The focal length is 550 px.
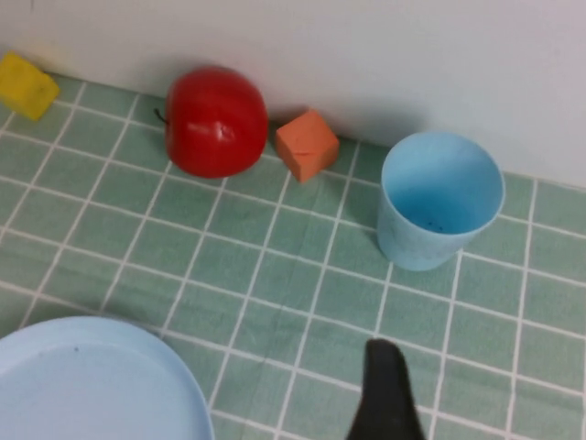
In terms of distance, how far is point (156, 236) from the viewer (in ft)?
1.487

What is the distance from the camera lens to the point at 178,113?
0.423 meters

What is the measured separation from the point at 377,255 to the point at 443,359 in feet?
0.311

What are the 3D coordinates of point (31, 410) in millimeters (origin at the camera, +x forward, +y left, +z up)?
(381, 173, -126)

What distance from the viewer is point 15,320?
0.417 meters

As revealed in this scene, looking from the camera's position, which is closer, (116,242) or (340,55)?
(340,55)

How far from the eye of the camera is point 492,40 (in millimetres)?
354

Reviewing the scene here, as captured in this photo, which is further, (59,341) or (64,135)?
(64,135)

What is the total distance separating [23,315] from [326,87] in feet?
0.956

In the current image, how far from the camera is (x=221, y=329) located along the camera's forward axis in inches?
16.37

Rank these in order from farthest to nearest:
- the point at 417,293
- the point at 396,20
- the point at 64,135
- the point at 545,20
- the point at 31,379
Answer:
1. the point at 64,135
2. the point at 417,293
3. the point at 31,379
4. the point at 396,20
5. the point at 545,20

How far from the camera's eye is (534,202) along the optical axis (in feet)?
1.579

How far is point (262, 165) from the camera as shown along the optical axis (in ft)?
1.607

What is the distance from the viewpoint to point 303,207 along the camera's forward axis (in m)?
0.471

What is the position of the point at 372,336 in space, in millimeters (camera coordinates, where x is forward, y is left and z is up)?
(418, -65, -83)

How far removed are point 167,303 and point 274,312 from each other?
0.270 feet

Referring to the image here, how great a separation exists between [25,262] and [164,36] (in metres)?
0.209

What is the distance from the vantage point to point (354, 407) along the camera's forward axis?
1.285 feet

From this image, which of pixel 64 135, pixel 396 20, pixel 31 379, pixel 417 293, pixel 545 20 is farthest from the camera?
pixel 64 135

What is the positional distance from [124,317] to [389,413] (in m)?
0.365

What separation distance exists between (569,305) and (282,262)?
0.746 ft

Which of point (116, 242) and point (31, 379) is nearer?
point (31, 379)

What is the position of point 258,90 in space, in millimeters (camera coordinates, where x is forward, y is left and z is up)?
(458, 22, 113)
